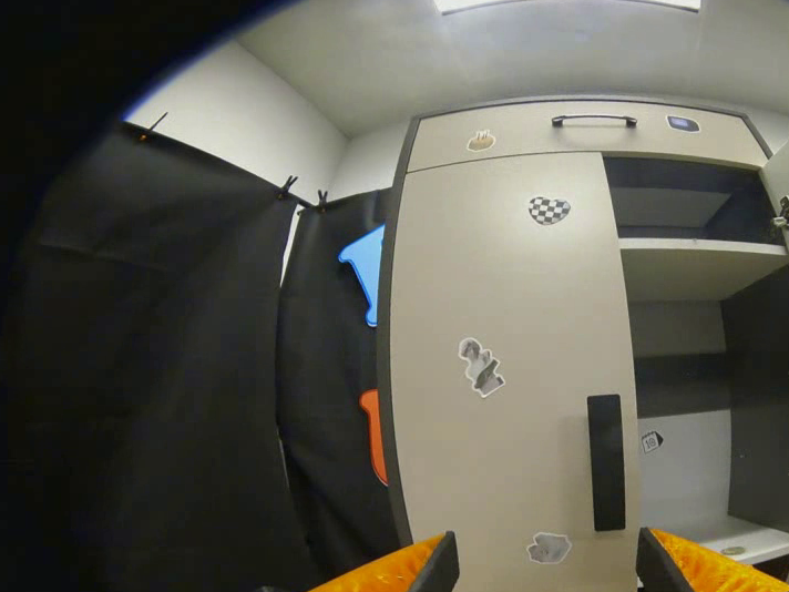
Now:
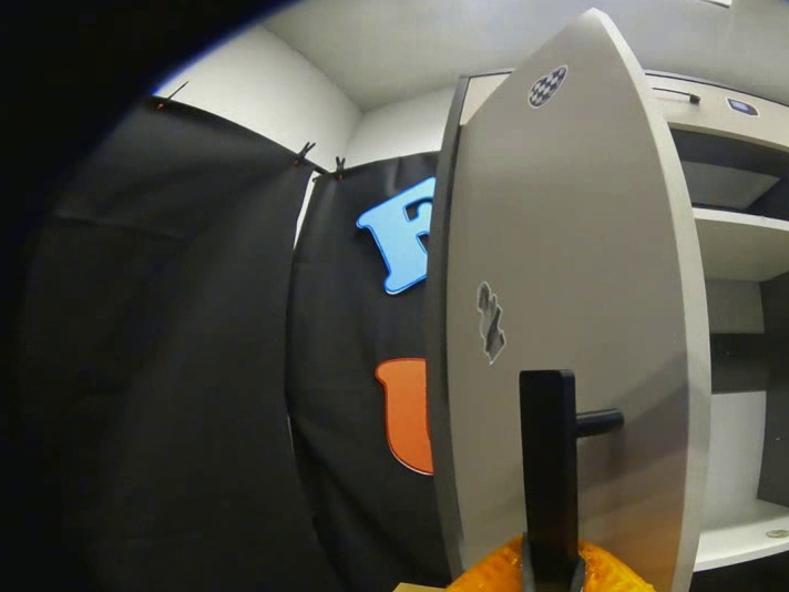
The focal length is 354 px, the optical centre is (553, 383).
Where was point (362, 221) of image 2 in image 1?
[344, 255]
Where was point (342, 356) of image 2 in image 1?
[329, 385]
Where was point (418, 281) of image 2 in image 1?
hidden
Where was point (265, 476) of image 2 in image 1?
[261, 497]
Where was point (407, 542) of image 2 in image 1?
hidden
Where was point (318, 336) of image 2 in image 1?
[306, 366]
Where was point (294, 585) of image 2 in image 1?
out of view
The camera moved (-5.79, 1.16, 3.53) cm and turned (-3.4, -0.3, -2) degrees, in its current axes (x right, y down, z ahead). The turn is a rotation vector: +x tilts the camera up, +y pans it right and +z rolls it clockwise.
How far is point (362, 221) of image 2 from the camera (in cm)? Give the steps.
Same point in image 1: (344, 255)
Lens distortion: too large to triangulate
Depth by eye ≈ 72.5 cm
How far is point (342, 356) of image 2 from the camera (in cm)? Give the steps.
Same point in image 1: (329, 385)
Lens distortion: too large to triangulate
Depth by eye ≈ 71.4 cm
